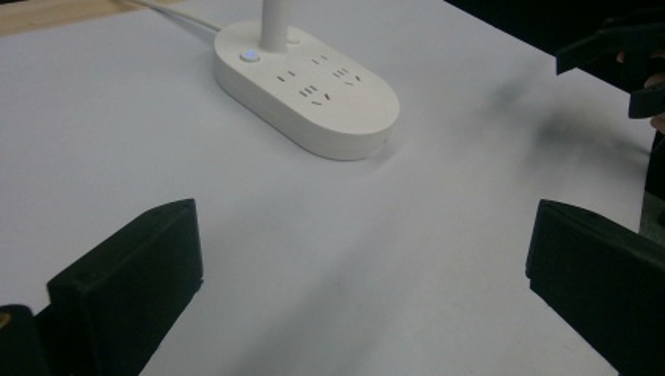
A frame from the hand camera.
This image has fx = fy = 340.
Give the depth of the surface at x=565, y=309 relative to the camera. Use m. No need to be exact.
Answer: about 0.08 meters
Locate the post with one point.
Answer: x=275, y=25
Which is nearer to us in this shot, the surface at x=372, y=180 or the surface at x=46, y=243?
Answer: the surface at x=46, y=243
